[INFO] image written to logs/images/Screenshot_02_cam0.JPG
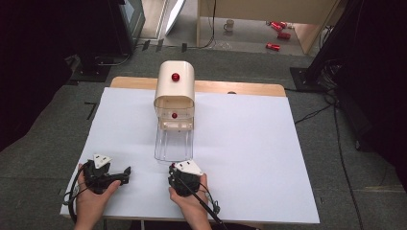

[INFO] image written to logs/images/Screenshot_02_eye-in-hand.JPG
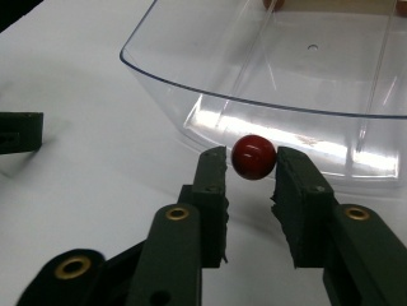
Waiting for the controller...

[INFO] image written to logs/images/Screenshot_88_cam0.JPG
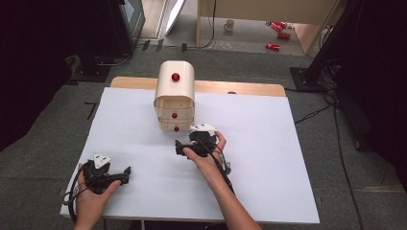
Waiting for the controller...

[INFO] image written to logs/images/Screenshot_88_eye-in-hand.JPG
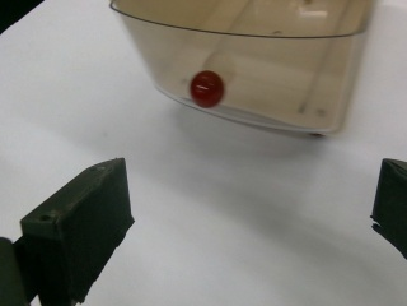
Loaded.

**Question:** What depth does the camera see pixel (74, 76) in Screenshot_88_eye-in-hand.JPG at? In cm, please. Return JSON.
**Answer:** {"result_cm": 26.5}

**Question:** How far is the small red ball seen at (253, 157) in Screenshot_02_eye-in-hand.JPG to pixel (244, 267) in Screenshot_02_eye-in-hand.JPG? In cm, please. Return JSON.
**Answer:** {"result_cm": 5.3}

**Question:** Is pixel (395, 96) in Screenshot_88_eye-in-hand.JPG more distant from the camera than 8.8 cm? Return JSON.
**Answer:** {"result": true}

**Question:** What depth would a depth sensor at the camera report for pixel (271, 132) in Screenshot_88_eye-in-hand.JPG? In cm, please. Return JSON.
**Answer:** {"result_cm": 17.6}

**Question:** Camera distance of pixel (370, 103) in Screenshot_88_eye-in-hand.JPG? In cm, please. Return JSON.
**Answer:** {"result_cm": 16.6}

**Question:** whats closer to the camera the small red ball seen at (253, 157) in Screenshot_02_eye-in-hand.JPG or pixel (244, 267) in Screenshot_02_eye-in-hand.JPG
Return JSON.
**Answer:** {"result": "small red ball seen at (253, 157) in Screenshot_02_eye-in-hand.JPG"}

